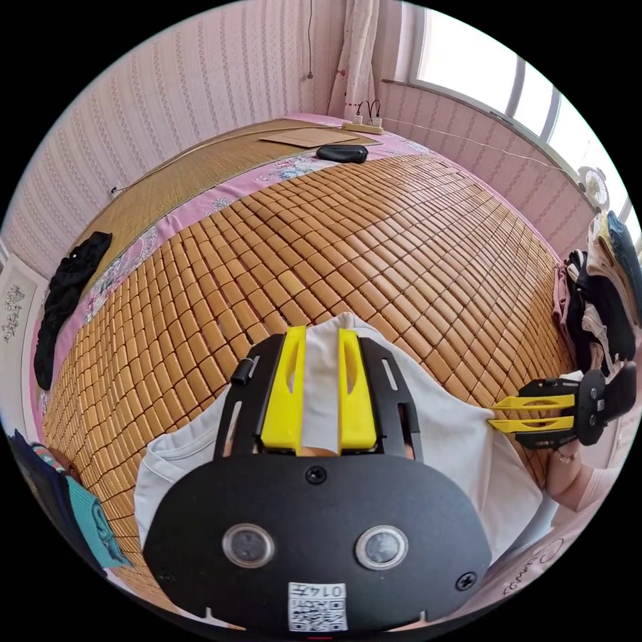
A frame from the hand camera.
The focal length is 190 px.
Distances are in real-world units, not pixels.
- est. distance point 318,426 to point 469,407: 15.1 centimetres
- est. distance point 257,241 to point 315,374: 19.5 centimetres
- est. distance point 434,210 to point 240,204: 36.3 centimetres
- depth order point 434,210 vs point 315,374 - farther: point 434,210
